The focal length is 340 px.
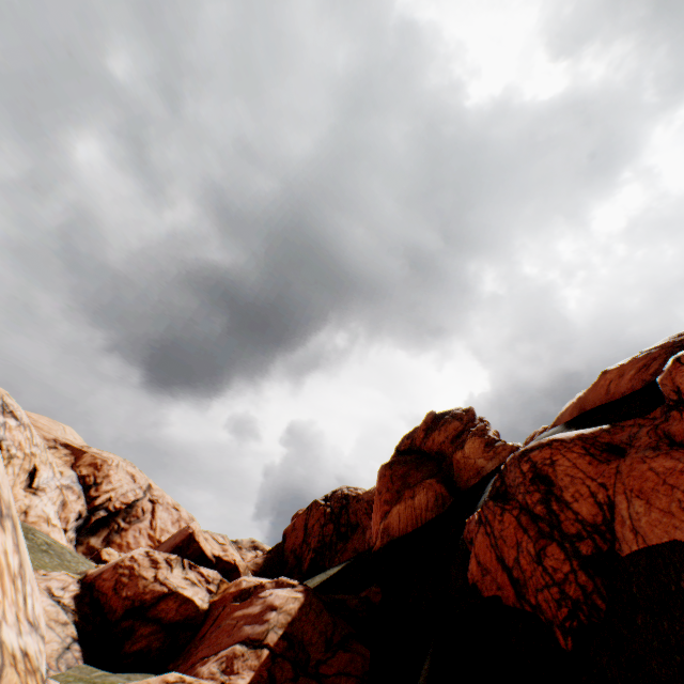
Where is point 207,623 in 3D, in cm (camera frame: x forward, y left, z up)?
(1566, 614, -1290)

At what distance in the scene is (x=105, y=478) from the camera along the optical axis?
53.5m

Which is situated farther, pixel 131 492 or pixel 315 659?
pixel 131 492

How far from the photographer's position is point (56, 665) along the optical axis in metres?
12.5

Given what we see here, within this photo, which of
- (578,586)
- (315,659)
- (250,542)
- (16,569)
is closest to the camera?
(16,569)

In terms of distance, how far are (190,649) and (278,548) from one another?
103 feet

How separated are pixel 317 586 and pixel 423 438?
44.1 ft

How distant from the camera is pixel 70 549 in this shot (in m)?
34.1

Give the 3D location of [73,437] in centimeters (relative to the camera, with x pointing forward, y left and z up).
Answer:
(6044, 4750, -1690)

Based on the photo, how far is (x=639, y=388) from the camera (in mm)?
11328

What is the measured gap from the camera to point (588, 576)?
7684mm

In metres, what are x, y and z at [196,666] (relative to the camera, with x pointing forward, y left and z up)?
(12.61, 5.38, -11.96)

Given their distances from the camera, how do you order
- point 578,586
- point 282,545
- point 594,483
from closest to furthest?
point 578,586, point 594,483, point 282,545

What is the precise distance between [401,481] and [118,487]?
5119 centimetres

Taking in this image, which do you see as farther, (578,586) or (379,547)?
(379,547)

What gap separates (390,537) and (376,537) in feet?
9.84

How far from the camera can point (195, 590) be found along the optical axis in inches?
695

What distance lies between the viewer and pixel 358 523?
40.9 m

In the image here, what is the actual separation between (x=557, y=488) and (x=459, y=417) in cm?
1735

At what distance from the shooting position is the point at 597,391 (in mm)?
12672

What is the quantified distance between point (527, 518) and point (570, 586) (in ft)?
6.08

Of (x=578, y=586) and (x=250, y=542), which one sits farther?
(x=250, y=542)

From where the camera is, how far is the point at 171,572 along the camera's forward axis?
58.7 feet
